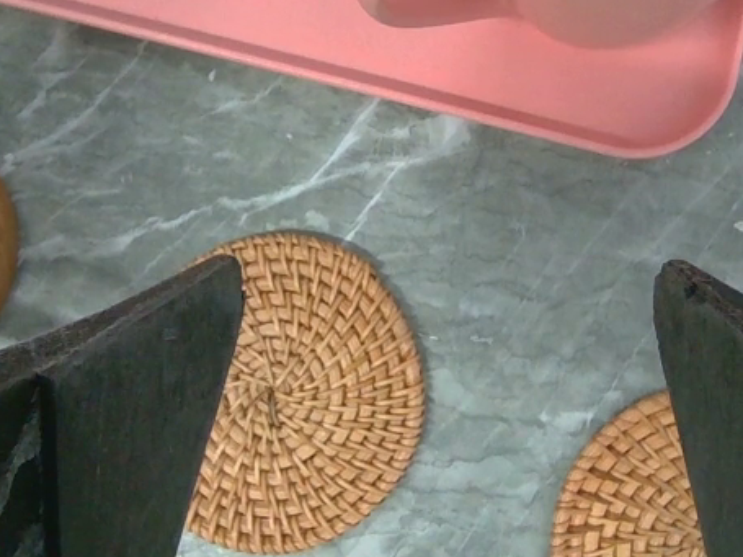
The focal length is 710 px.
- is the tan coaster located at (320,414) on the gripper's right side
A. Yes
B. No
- B.
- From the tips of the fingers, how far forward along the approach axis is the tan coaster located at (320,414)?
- 0.008 m.
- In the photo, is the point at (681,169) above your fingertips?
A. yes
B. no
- A.
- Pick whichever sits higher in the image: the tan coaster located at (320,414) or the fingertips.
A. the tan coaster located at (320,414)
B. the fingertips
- B.
